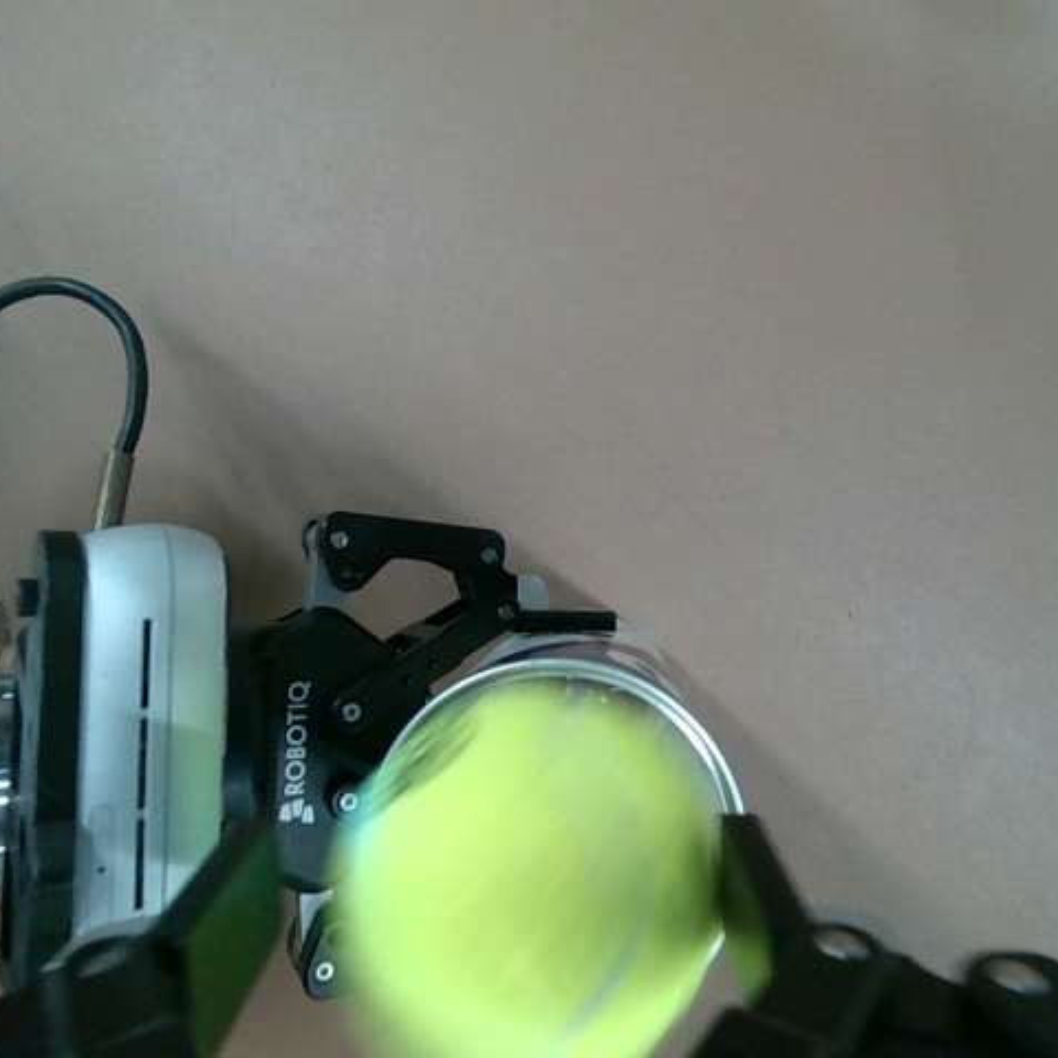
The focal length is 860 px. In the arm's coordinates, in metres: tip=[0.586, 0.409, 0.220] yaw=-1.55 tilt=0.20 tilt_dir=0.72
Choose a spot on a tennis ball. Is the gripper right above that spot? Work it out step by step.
Tennis ball: pixel (527, 904)
Where the gripper would land: (497, 842)
Offset right in the picture ≈ 0.008 m
Offset up in the picture ≈ -0.006 m
Picture right, in the arm's axes = (cos(yaw), sin(yaw)) = (cos(-1.55), sin(-1.55)) = (0.021, -1.000)
Picture up, in the arm's axes = (-sin(yaw), cos(yaw)) = (1.000, 0.021)
Move = offset right · picture right + offset up · picture up = 0.008 · (0.021, -1.000) + (-0.006) · (1.000, 0.021) = (-0.006, -0.008) m
Goal = tip + move = (0.586, 0.409) + (-0.006, -0.008) = (0.580, 0.401) m
Distance to move = √((-0.006)² + (-0.008)²) = 0.010 m
Lined up (within 0.02 m)? 0.010 < 0.02, so yes
